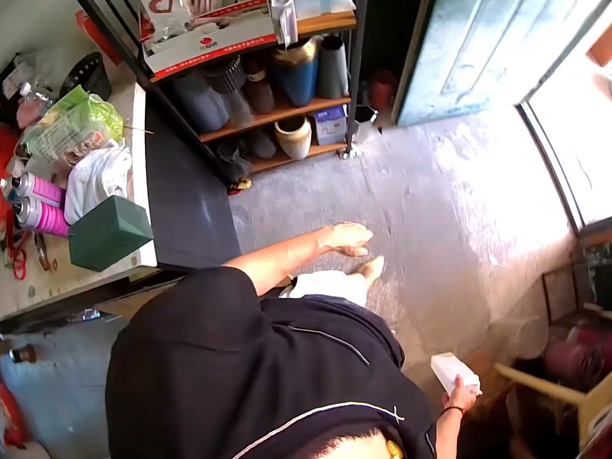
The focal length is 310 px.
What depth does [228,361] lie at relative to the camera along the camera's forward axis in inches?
6.97

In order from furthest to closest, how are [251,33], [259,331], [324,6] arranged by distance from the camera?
[251,33], [324,6], [259,331]

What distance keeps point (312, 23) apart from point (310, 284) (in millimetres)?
635

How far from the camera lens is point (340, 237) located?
0.523m

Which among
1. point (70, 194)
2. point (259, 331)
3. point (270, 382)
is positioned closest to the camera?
point (270, 382)

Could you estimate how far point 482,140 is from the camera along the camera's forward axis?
1.441 m

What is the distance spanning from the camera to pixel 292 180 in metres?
1.441

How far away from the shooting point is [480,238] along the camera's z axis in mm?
1333

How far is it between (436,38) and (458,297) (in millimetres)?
1142

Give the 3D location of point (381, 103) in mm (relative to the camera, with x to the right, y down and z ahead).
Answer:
(366, -630, 1392)

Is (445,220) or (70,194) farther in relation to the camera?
(445,220)

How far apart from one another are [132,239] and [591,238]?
2013 millimetres

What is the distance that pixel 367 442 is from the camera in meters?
0.181

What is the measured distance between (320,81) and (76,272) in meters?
0.902

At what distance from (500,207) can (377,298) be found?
0.806 metres

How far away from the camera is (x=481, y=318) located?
1263 mm

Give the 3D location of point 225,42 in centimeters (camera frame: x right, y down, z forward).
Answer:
(-42.1, -90.8, 125.2)

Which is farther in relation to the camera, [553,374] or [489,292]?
[489,292]

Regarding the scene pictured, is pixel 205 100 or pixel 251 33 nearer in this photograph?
pixel 205 100

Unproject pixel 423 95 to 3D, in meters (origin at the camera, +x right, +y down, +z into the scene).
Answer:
(0.520, -0.609, 1.206)

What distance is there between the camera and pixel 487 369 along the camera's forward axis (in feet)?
3.479

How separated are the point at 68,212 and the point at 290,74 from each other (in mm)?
705

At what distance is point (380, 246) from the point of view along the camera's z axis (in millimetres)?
1379
